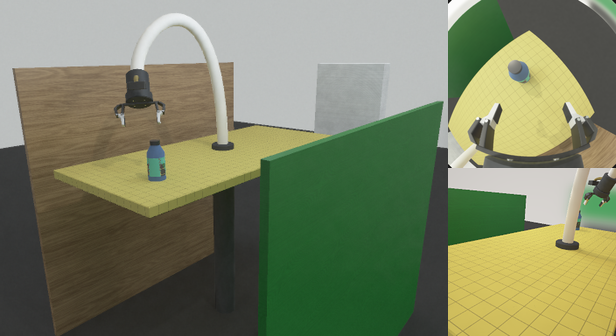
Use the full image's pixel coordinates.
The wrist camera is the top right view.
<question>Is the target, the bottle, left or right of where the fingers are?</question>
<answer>left</answer>
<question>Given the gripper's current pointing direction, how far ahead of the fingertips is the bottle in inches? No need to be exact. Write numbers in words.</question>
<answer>three inches</answer>
